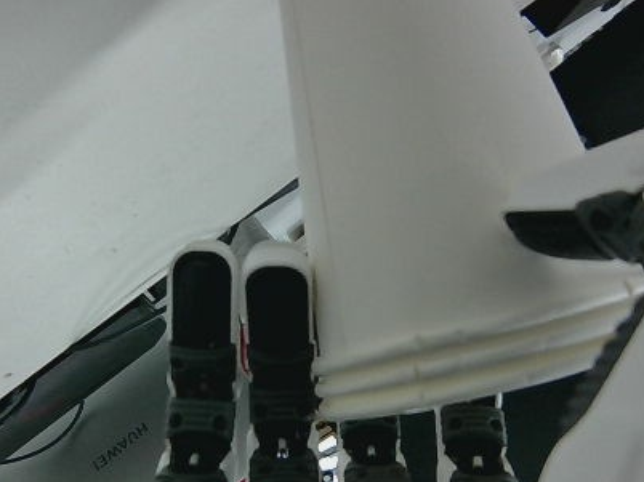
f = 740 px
The camera depth at the point at <455, 55> is 6.4 in.
The vector from the point at <326, 311> to the point at <15, 338> has a length of 12.0 in.
The point at <316, 415> is at a depth of 6.1 in.
Given the point at <273, 181> and the point at <15, 338>, the farther one from the lens is the point at <273, 181>.
Seen from the camera, the point at <326, 311> lies at a depth of 5.9 in.
The real-world distance between the point at <273, 181> and the point at <455, 55> is approximately 12.8 in.
The z-distance from the camera to the point at <279, 154> is 17.6 in.
